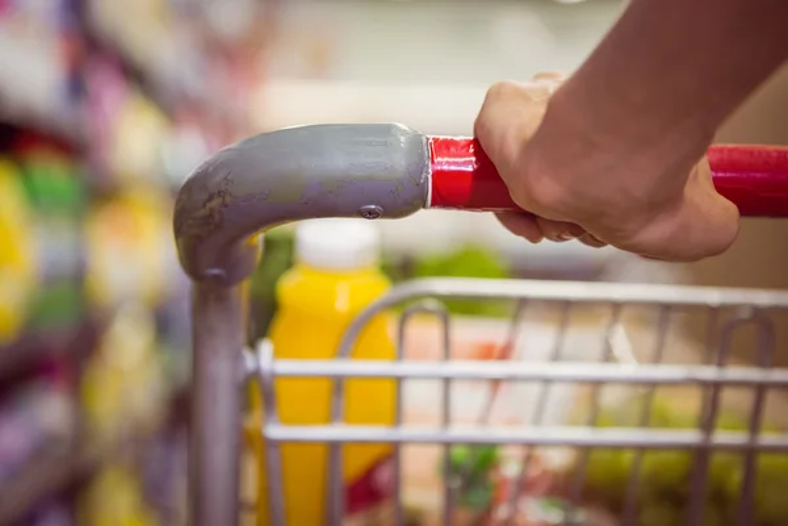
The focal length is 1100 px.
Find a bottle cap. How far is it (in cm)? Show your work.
Pixel: (338, 243)
Endpoints: (296, 242), (378, 245)
Size in the image = √((378 − 296)² + (245 − 242)²) = 82 px
Actual size ≈ 3.8 cm
Depth = focal length × actual size ÷ size in the image = 1100 × 3.8 ÷ 82 = 51.0 cm
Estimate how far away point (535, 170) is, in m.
0.313
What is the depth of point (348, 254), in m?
0.503
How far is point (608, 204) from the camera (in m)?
0.308
